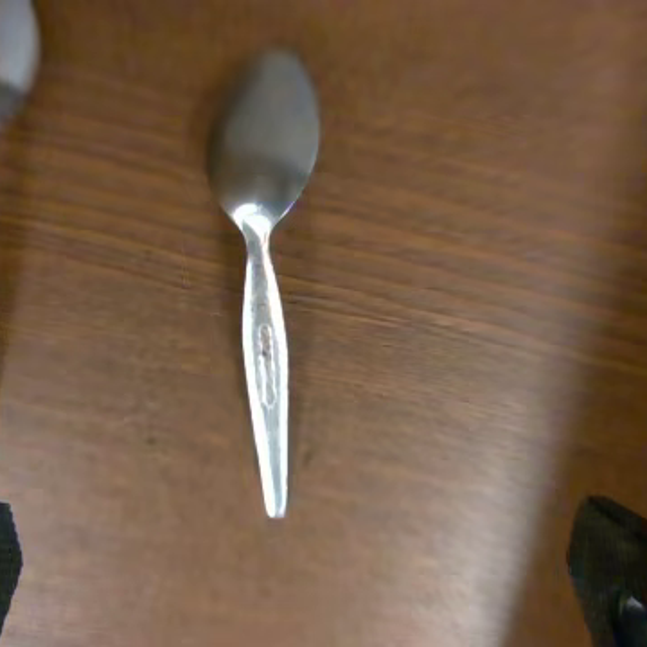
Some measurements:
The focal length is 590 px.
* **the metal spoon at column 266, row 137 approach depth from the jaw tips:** 9cm.
